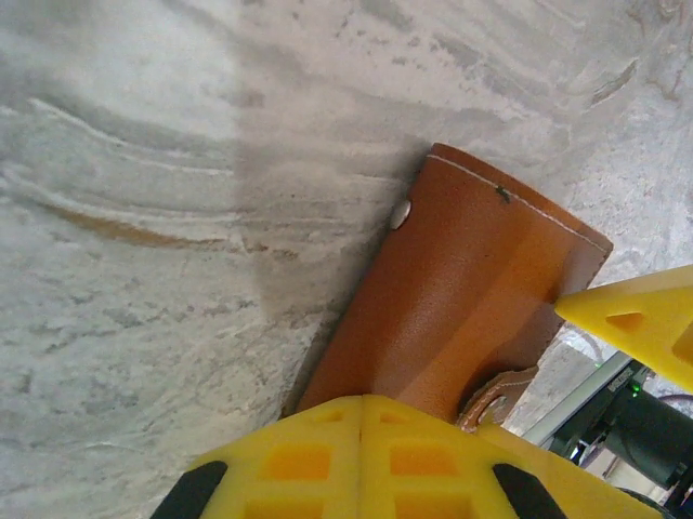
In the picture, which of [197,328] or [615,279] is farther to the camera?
[615,279]

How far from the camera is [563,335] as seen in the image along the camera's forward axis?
0.685 ft

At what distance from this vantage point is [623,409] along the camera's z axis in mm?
356

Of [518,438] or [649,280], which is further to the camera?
[518,438]

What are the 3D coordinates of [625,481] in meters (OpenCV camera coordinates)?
(0.266, 0.216, 0.408)

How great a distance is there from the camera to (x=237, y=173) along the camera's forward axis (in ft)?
0.206

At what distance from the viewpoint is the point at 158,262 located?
0.200 ft

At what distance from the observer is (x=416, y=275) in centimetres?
8.2

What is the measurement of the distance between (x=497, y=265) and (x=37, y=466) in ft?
0.281

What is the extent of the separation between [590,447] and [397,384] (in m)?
0.362

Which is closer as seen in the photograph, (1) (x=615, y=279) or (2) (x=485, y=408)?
(2) (x=485, y=408)

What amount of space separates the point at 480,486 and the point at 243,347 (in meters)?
0.046

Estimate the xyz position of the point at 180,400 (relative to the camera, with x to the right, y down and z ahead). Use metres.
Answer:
(-0.030, 0.025, 0.075)

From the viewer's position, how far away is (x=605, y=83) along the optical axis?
0.122m

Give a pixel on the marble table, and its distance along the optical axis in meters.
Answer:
(131,216), 0.056 meters

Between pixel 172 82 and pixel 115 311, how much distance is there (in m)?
0.033

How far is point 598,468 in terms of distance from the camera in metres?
0.411

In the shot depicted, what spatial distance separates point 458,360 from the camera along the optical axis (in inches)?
3.77
